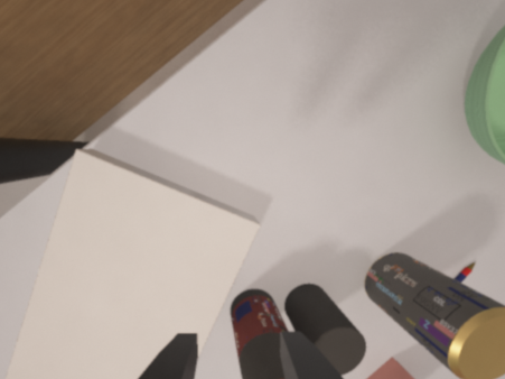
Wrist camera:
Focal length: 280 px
(1) If I want the fingers aimed exactly at the surface at (261, 377), how do I shift them without going forward?
Solution: right by 1.7 cm; down by 8.0 cm
(2) Approach-axis distance from fingertips to the cylinder at (325, 326), please.
Solution: roughly 11.7 cm
(3) How much left-right adjustment before the fingers are lined up with the bottle?
Solution: right by 1.9 cm
(4) Fingertips to the can at (448, 317): how far?
Solution: roughly 19.3 cm
(5) Am I, at my fingertips, closer than 8 cm to the box at (120, 287)? (yes/no)
Solution: no
(6) does the surface at (124, 289) fall within 40 cm of gripper tips
(yes/no)
Solution: yes
(7) how far till the fingertips are even with the bottle
Solution: roughly 9.1 cm
(8) How far to go forward till I'm level with the surface at (261, 377)?
Solution: roughly 7.9 cm
